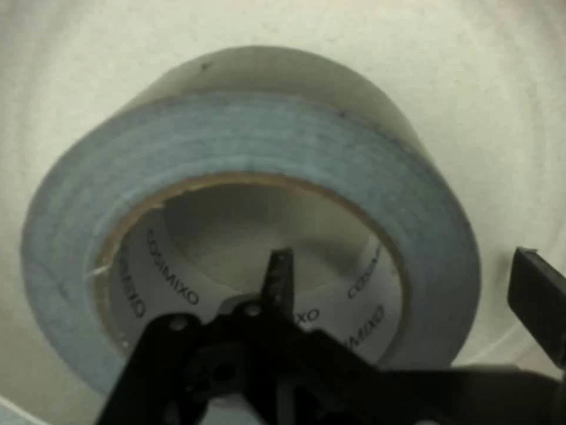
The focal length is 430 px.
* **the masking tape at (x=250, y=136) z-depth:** 98mm
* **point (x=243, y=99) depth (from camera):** 95mm
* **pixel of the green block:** not in the image
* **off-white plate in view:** yes
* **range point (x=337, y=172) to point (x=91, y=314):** 78mm
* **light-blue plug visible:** no
